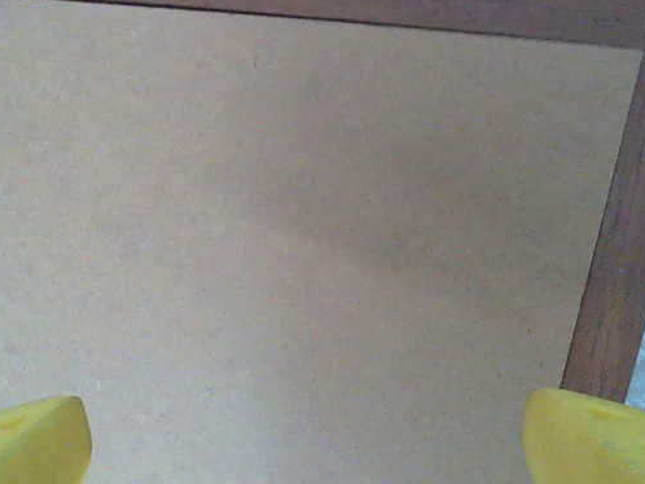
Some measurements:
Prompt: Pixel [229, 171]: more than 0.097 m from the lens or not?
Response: Yep.

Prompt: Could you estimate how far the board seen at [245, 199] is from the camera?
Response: ~0.159 m.

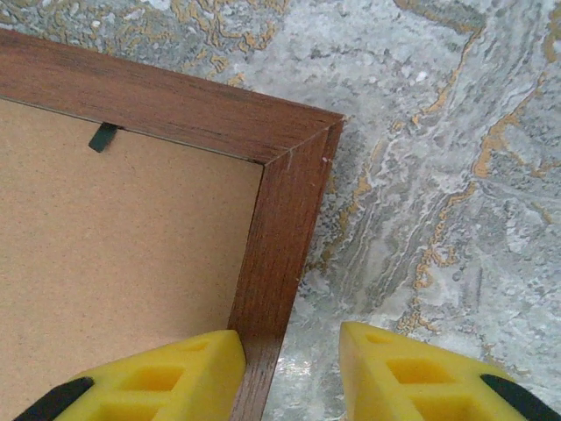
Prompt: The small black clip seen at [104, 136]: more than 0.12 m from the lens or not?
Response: Nope.

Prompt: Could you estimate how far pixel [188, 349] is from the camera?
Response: ~0.076 m.

